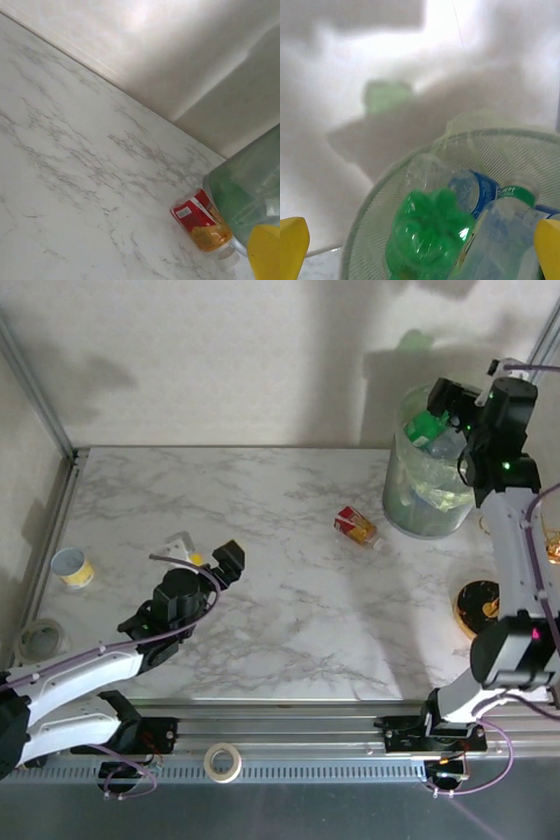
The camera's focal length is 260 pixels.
Right or left: which way to slide the gripper toward the bin @ (274, 171)? Reply in plain English. The bin @ (274, 171)? right.
Given the gripper's current pointing direction, how far ahead of the fingertips is the bin @ (274, 171)? Reply in plain English. 0.311 meters forward.
